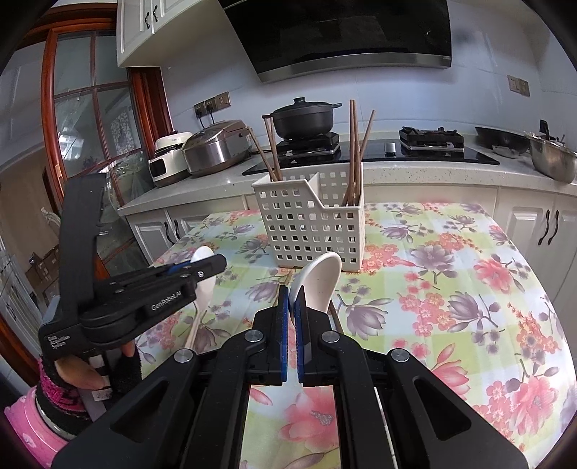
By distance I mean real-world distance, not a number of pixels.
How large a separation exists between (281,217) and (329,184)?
0.097 metres

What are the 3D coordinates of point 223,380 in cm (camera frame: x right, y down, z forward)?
(-2.1, 4.4, 5.6)

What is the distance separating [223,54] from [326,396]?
1443 millimetres

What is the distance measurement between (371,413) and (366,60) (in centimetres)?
108.0

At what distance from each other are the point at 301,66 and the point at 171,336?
1067mm

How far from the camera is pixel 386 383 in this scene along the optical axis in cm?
6.3

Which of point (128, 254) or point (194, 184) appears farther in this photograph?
point (128, 254)

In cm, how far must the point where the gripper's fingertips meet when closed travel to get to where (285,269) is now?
24.5

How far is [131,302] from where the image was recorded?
99 millimetres

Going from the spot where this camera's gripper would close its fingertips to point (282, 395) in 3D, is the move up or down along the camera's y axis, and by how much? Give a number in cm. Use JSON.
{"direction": "down", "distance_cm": 12.2}

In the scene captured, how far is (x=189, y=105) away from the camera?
1118 millimetres

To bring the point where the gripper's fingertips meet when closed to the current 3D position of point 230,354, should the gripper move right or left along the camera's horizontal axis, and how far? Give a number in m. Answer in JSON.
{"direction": "left", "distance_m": 0.022}

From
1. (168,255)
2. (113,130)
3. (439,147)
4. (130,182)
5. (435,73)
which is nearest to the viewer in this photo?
(168,255)

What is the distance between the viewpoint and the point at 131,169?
1.261 m

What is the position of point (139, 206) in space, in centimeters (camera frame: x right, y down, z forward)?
(-68.0, -14.4, 83.1)

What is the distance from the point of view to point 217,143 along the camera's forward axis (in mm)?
832

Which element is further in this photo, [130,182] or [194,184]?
[130,182]

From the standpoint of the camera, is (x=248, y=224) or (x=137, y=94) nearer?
(x=248, y=224)

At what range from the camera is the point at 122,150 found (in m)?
1.060

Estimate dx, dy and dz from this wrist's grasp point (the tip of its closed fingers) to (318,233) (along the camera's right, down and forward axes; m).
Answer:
(0.039, -0.044, 0.183)

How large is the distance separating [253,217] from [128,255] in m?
1.052

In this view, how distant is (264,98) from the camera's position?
99.6cm

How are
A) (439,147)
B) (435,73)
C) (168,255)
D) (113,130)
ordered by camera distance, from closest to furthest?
1. (168,255)
2. (439,147)
3. (435,73)
4. (113,130)

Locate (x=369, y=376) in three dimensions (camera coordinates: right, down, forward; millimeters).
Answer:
(25, 43, 57)

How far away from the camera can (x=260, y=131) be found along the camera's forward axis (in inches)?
43.55

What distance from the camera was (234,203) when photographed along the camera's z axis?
2.207 ft

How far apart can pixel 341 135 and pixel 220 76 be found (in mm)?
770
